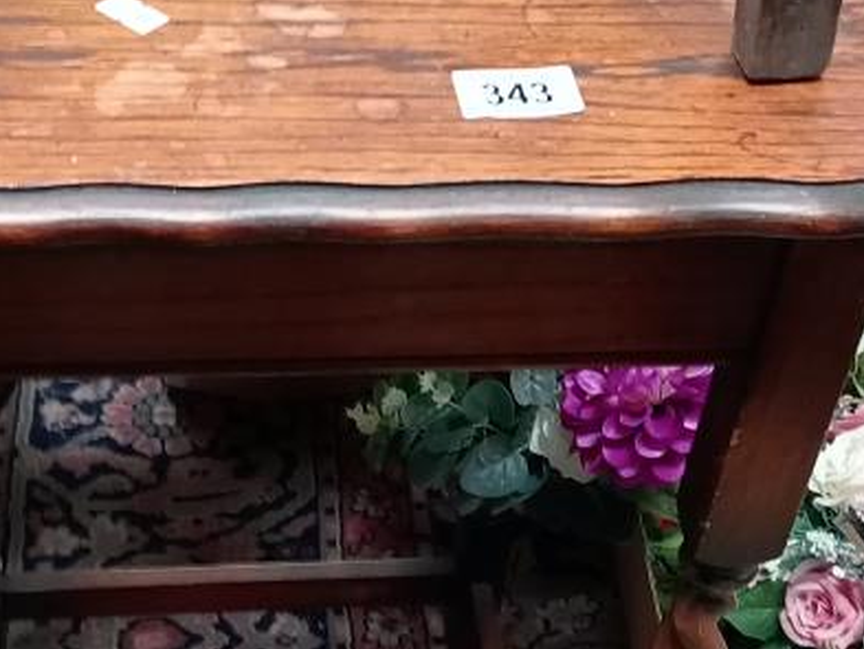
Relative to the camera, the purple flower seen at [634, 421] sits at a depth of 1585 mm.
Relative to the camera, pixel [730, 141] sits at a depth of 974 mm.
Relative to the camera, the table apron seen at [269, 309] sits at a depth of 1024 mm.
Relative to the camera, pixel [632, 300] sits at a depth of 1035 mm.
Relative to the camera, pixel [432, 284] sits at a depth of 1021 mm.
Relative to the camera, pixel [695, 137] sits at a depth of 976 mm.
